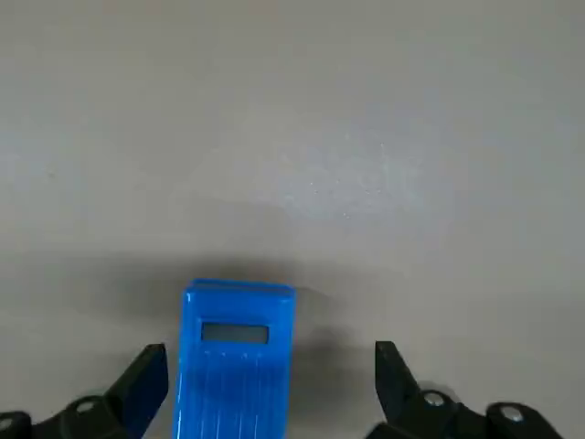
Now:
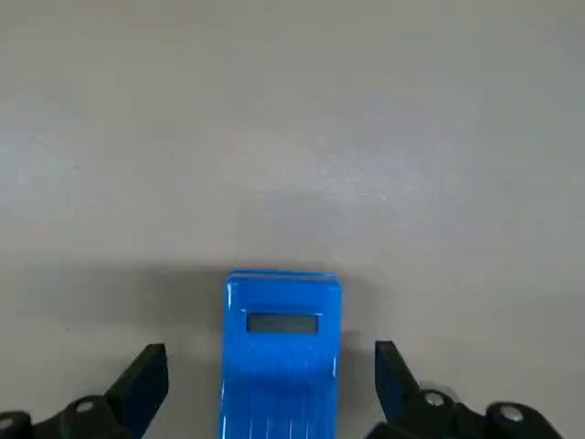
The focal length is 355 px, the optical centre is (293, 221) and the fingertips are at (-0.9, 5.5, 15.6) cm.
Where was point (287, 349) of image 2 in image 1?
[239, 357]
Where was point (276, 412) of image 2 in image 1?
[228, 414]
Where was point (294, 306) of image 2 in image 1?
[247, 317]
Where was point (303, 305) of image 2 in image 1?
[255, 315]
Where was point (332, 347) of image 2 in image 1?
[283, 354]
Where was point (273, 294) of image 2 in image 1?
[228, 304]
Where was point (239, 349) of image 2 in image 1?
[194, 356]
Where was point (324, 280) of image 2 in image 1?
[277, 292]
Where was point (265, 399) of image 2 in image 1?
[217, 401]
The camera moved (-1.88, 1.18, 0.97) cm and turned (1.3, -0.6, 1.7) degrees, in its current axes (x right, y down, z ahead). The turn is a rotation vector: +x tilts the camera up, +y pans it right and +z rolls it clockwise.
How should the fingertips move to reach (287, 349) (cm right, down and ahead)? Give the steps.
Same point in image 1: (239, 357)
Lens distortion: small
With the camera's turn undone = (239, 357) rotated by (-1.3, 0.6, -1.7) degrees = (247, 368)
Parallax in x = 247 - 287 = -40 px
Pixels from centre = 247 - 293 = -46 px
Depth = (focal length * move right - pixels from centre * move ahead) / parallax = (355 * (-1.88) - (-46) * 0.97) / (-40) = (-667.4 - (-44.62)) / (-40) = -622.78 / (-40) = 15.6 cm
Right of the camera = (x - centre x) * depth / focal length = (287 - 293) * 15.6 / 355 = -0.3 cm
Down from the camera = (y - centre y) * depth / focal length = (349 - 221) * 15.6 / 355 = 5.6 cm
Offset = (right, down, depth) - fingertips = (-0.3, 5.6, 15.6) - (-0.9, 5.5, 15.6) = (0.6, 0.1, 0.0) cm
Between the fingers? yes
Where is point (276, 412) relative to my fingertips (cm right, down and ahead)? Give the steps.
Same point in image 1: (228, 414)
Lens distortion: small
With the camera's turn undone = (228, 414) rotated by (-1.3, 0.6, -1.7) degrees = (237, 426)
Parallax in x = 237 - 276 = -39 px
Pixels from centre = 237 - 293 = -56 px
Depth = (focal length * move right - pixels from centre * move ahead) / parallax = (355 * (-1.88) - (-56) * 0.97) / (-39) = (-667.4 - (-54.32)) / (-39) = -613.08 / (-39) = 15.7 cm
Right of the camera: about -0.8 cm
Down from the camera: about 8.6 cm
Offset = (right, down, depth) - fingertips = (-0.8, 8.6, 15.7) - (-0.9, 5.5, 15.6) = (0.1, 3.1, 0.1) cm
Between the fingers? no
